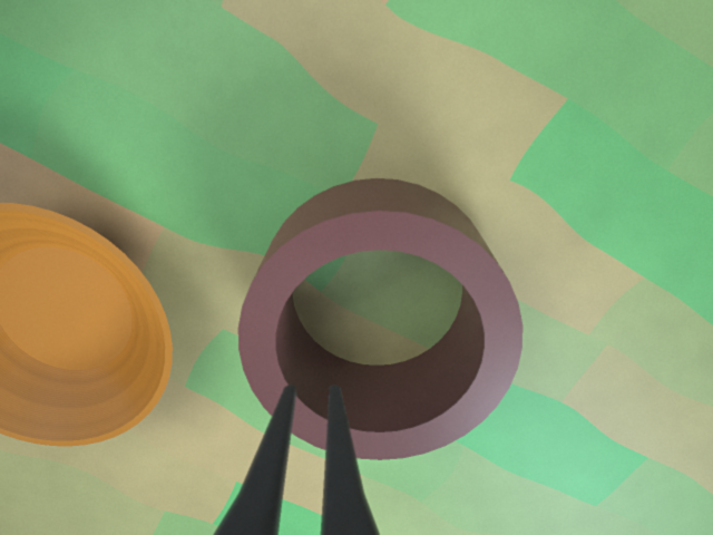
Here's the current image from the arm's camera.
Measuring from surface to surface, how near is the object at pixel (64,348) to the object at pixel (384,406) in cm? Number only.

3.2

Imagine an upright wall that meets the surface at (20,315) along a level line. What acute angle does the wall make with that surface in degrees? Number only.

90

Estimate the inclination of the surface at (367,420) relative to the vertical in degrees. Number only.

0

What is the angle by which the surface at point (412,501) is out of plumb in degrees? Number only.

90

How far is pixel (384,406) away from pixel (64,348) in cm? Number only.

14.8

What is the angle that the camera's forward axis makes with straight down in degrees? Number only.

22

